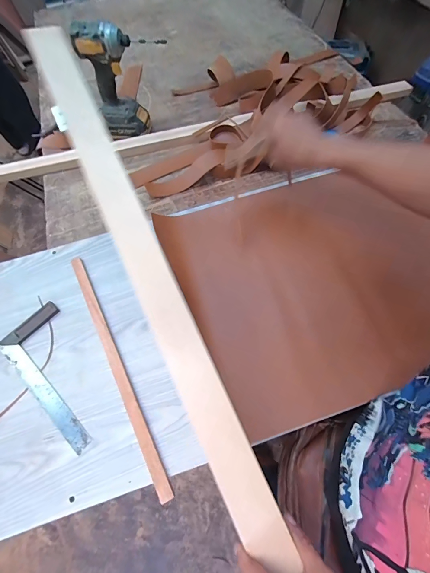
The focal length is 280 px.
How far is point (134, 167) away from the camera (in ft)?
2.38

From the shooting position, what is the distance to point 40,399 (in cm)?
45.7

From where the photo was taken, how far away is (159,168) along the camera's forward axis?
2.413 ft

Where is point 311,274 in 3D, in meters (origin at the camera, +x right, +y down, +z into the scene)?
(0.193, -0.025, 0.551)

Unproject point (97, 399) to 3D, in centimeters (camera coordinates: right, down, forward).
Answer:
(-19.4, 18.5, 45.3)

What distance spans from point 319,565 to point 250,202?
1.881 ft

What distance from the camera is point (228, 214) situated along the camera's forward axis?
604 mm

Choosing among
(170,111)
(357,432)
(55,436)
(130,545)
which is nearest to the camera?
(357,432)

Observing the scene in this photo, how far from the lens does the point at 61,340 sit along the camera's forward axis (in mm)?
505

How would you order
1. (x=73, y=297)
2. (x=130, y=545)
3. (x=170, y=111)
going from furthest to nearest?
(x=130, y=545) → (x=170, y=111) → (x=73, y=297)

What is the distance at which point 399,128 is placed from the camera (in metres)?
0.73

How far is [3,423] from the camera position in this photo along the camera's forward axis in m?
0.44

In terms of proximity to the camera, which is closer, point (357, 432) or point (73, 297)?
point (357, 432)

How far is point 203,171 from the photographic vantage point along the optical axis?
2.246ft

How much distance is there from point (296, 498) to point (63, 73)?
729mm

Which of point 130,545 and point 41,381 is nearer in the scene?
point 41,381

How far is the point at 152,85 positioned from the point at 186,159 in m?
0.38

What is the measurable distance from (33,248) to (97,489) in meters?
1.66

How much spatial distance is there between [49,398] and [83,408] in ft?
0.21

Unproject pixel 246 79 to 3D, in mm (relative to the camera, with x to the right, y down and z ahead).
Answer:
(89, -584, 778)

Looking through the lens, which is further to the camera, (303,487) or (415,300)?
(415,300)

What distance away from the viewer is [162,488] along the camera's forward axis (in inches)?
15.12

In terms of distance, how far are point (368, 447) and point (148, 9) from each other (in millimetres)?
1663
